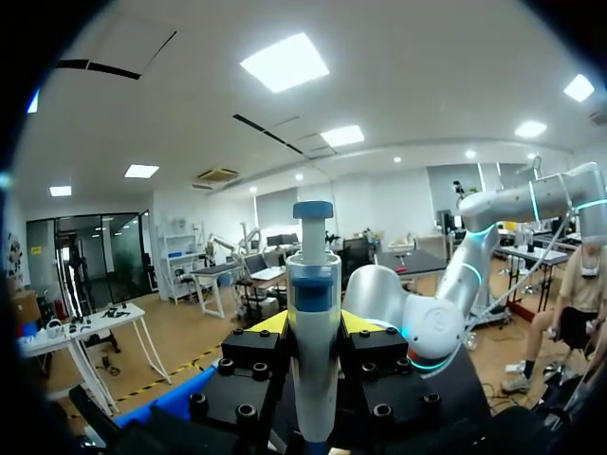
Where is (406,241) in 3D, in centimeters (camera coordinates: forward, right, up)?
(337.8, 169.2, -7.7)

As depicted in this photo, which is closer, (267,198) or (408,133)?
(408,133)

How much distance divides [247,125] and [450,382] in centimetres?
290.3

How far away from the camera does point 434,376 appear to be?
40.4 centimetres

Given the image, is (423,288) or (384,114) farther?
(423,288)

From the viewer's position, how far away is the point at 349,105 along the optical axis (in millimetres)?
2042

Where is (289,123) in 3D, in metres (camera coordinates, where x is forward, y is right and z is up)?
(2.373, -0.309, 1.513)

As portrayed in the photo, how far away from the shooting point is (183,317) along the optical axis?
2.748 metres

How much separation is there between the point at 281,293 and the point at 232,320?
0.893m

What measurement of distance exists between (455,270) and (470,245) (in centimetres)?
10.3

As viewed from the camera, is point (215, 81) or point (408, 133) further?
point (408, 133)

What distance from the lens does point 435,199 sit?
4.419 metres

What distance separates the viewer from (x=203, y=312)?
3003 millimetres

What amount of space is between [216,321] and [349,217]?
399.9 centimetres

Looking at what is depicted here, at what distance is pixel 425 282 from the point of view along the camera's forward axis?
3.137 m

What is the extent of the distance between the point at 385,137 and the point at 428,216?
2.554 metres

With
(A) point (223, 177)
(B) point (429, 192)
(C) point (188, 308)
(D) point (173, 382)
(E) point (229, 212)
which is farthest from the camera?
(E) point (229, 212)

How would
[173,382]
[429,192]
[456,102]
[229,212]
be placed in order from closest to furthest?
[173,382]
[456,102]
[429,192]
[229,212]

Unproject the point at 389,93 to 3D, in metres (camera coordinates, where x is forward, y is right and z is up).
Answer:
(1.742, 0.869, 1.638)

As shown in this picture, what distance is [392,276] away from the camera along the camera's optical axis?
12.27 inches

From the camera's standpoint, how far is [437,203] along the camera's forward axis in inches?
173.53

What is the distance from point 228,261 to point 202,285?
945mm

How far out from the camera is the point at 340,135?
9.072 feet
